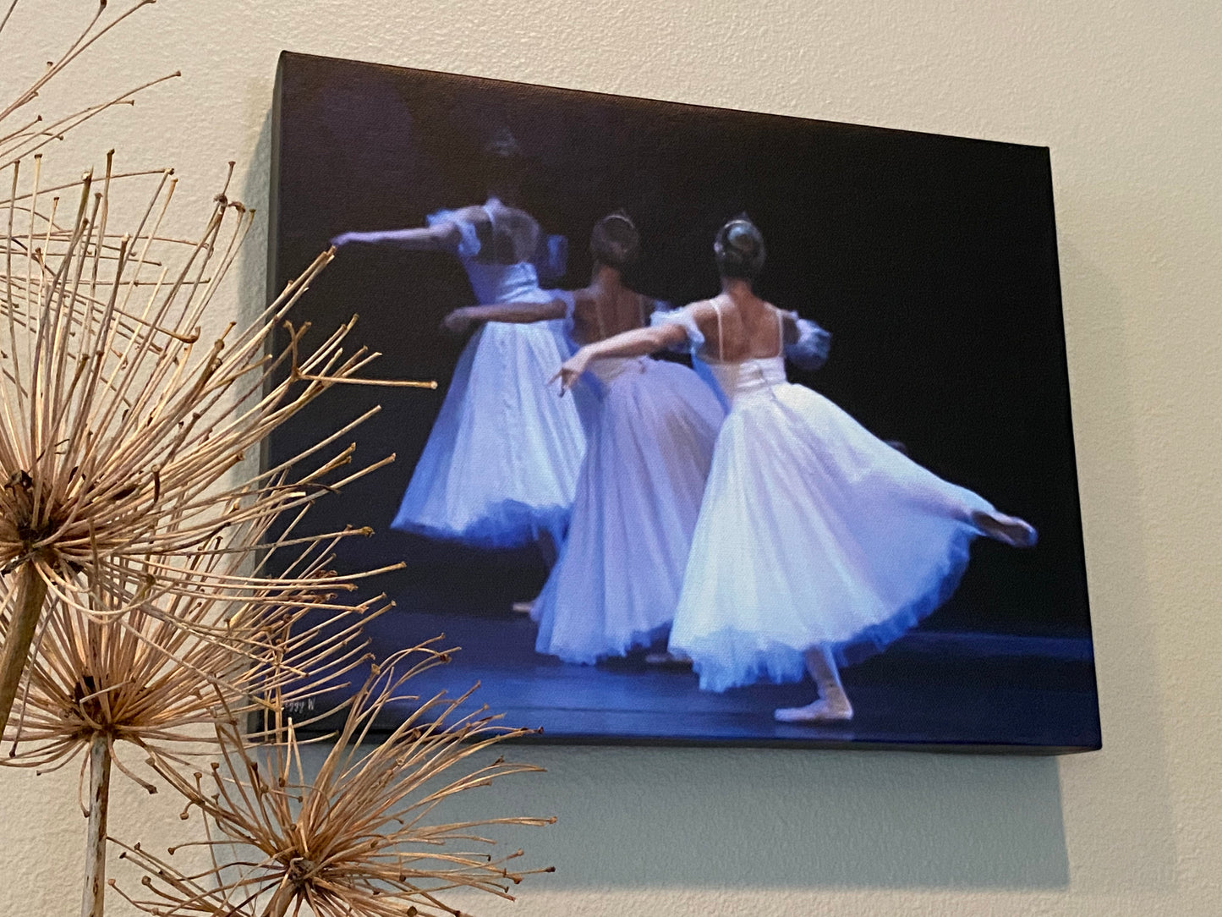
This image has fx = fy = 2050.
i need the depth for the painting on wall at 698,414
Its depth is about 96.9 centimetres.
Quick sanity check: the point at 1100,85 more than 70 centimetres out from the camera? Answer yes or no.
Yes
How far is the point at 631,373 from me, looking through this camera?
96.3 centimetres from the camera.
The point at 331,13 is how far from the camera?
Its depth is about 99.0 centimetres.
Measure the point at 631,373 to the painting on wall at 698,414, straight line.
About 3.7 centimetres apart.
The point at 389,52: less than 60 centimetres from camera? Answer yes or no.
No
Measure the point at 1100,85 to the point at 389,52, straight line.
Looks like 39.2 centimetres.
